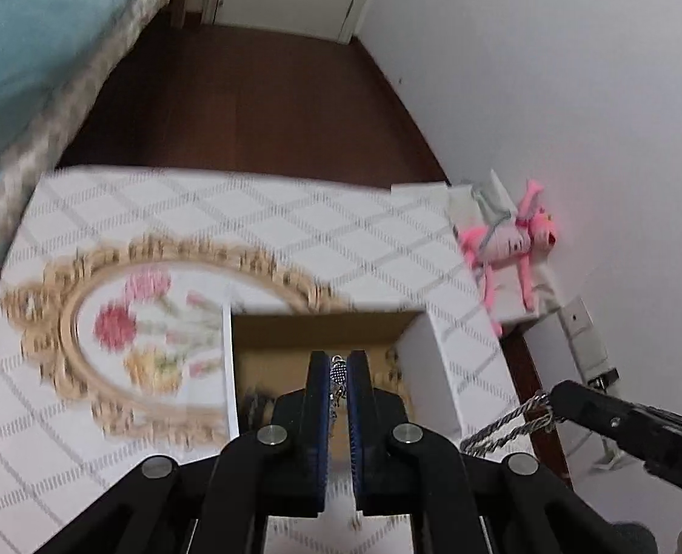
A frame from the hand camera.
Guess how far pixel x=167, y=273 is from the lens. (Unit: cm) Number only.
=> 34.3
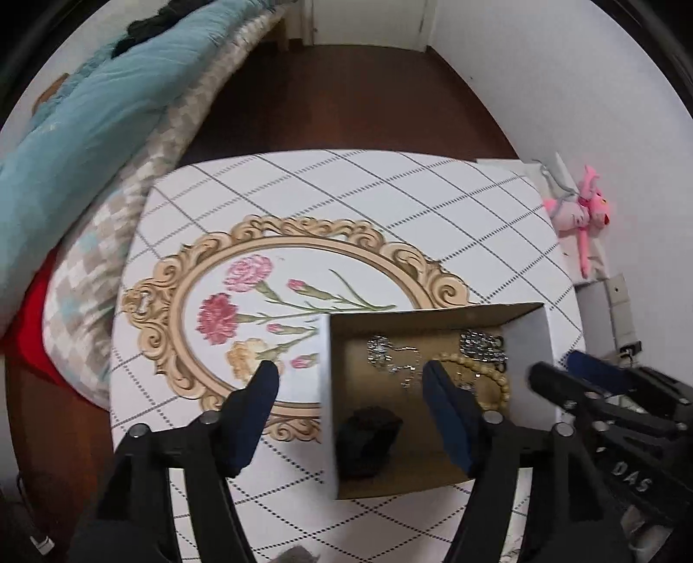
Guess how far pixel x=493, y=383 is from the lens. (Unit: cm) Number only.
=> 21.8
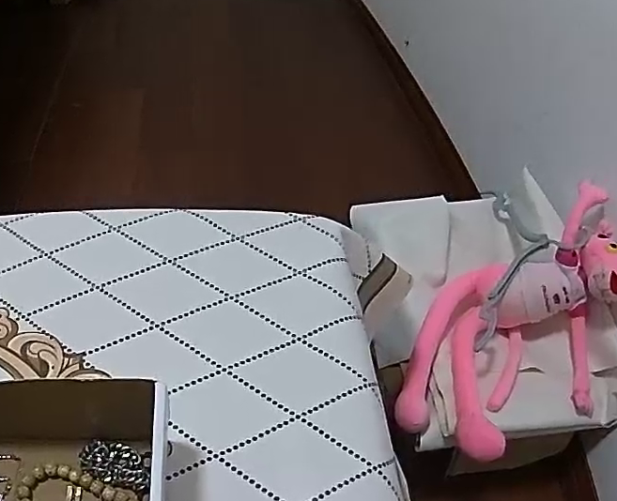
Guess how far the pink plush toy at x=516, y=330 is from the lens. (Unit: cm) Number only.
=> 82.4
